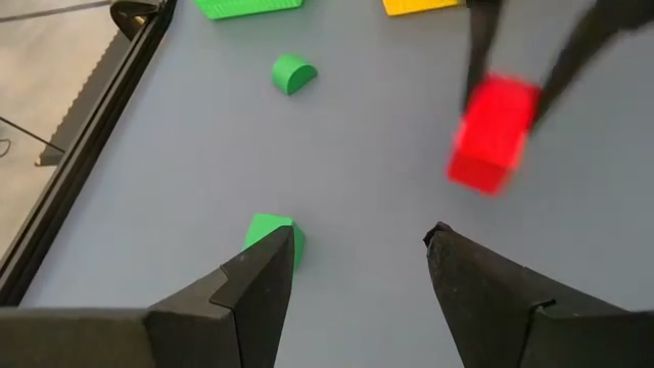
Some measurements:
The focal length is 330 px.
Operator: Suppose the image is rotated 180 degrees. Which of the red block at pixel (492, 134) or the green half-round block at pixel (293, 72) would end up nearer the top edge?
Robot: The red block.
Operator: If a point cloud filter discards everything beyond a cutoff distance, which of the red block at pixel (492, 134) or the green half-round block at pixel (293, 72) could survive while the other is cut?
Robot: The red block.
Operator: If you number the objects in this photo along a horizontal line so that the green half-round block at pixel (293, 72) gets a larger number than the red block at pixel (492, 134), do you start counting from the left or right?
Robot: Right.
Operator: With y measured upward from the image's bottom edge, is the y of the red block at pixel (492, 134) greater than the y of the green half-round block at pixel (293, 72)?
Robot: No.
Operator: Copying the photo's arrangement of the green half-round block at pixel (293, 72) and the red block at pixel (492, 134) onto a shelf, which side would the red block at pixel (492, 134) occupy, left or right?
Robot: Right.
